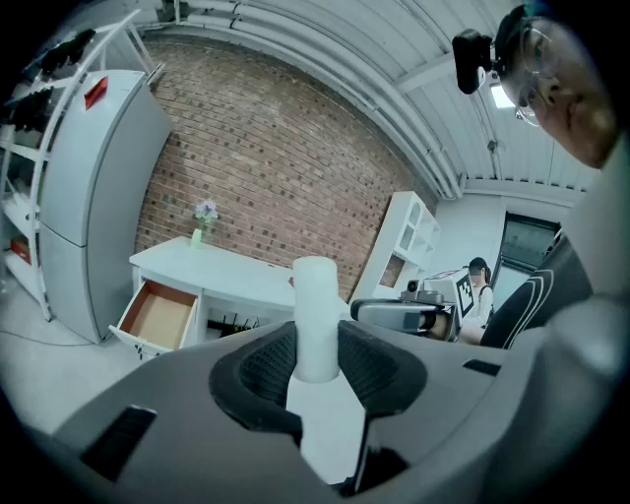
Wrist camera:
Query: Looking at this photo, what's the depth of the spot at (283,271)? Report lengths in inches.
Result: Close to 48.9 inches.
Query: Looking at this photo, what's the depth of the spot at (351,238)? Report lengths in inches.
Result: Close to 63.9 inches.
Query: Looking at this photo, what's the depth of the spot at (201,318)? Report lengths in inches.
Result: Close to 28.1 inches.
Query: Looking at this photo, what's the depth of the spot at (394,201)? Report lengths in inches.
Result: Close to 64.0 inches.
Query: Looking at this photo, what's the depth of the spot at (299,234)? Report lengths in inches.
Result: Close to 53.8 inches.
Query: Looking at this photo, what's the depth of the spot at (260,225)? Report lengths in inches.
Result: Close to 47.3 inches.
